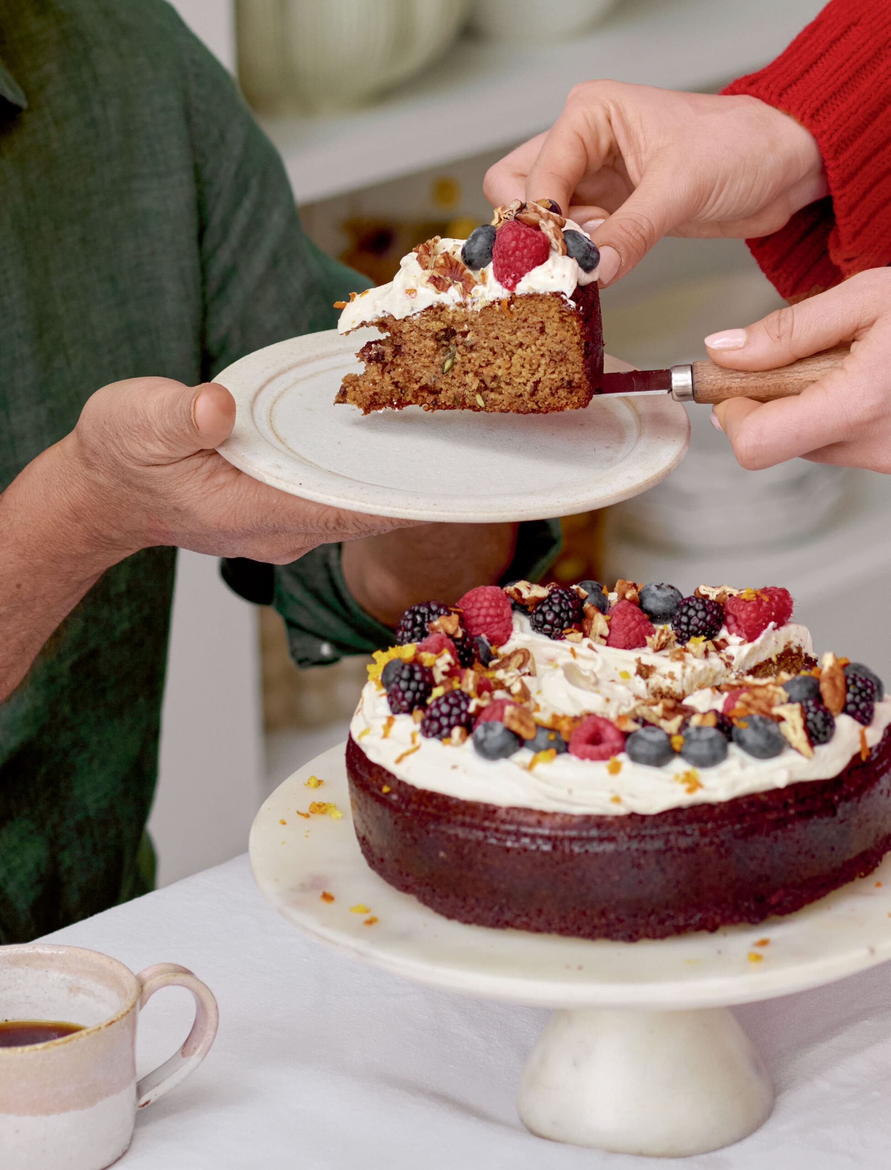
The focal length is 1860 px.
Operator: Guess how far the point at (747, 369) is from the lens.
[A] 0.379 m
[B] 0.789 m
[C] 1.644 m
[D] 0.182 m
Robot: [B]
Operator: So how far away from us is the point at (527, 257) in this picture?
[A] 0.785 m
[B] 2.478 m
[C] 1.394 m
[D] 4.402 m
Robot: [A]
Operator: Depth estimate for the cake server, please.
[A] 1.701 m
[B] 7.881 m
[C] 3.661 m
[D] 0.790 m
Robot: [D]
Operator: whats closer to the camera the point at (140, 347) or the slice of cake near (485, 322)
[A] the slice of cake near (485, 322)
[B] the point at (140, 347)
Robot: [A]
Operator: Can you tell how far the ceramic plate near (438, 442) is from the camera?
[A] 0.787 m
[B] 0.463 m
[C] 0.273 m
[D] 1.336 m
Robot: [A]
